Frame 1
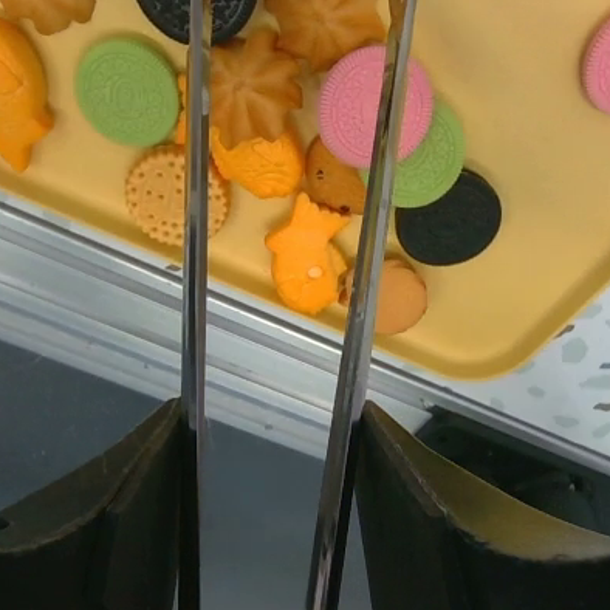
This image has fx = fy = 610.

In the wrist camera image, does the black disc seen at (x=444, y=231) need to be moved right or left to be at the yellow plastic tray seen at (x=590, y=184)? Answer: Right
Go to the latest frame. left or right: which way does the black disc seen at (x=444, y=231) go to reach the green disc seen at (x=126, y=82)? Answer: Left
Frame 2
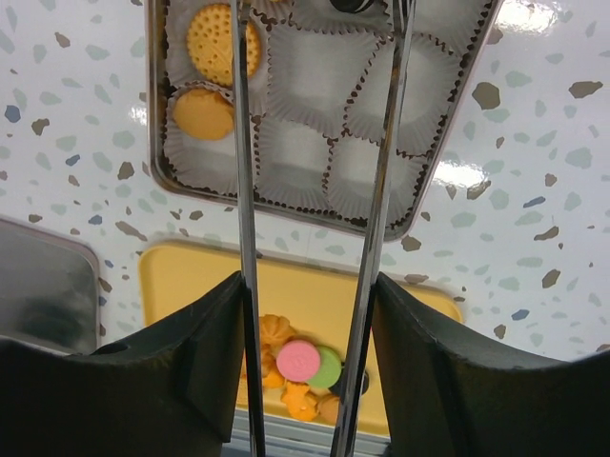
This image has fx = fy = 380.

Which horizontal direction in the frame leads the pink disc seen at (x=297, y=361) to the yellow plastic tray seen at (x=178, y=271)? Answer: Left
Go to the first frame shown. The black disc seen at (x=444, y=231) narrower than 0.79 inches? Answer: Nope
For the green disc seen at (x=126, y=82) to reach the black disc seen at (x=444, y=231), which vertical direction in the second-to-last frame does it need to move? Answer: Down
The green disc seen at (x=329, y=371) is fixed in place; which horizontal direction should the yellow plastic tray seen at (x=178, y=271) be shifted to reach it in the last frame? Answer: Right
